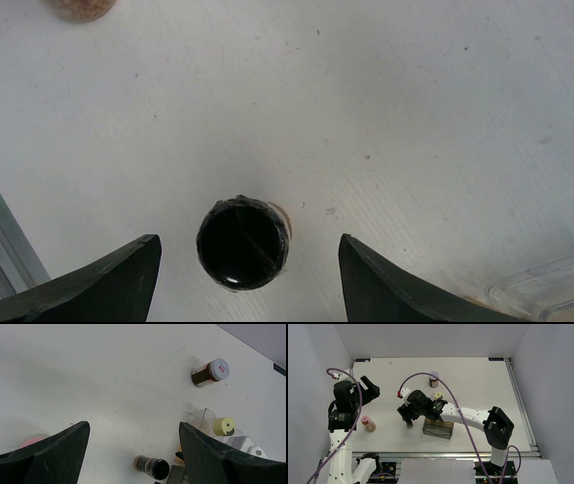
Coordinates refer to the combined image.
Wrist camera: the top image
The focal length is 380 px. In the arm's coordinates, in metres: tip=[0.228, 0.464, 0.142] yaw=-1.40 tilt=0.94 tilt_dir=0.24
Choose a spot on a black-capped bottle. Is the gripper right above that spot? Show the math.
Black-capped bottle: at (242, 247)
Where the gripper would land: (252, 243)
Offset right in the image ≈ -0.004 m
Offset up in the image ≈ -0.002 m
Image right, in the arm's axes = (cos(yaw), sin(yaw)) = (cos(-1.40), sin(-1.40)) = (0.170, -0.985)
Image up, in the arm's axes = (-sin(yaw), cos(yaw)) = (0.985, 0.170)
Move = offset right × image right + offset up × image up = -0.004 × (0.170, -0.985) + (-0.002) × (0.985, 0.170) = (-0.003, 0.004) m
New position = tip + move = (0.228, 0.464) + (-0.003, 0.004) = (0.225, 0.468) m
Distance to move = √((-0.003)² + 0.004²) = 0.005 m
Lined up (within 0.02 m)? 0.005 < 0.02, so yes
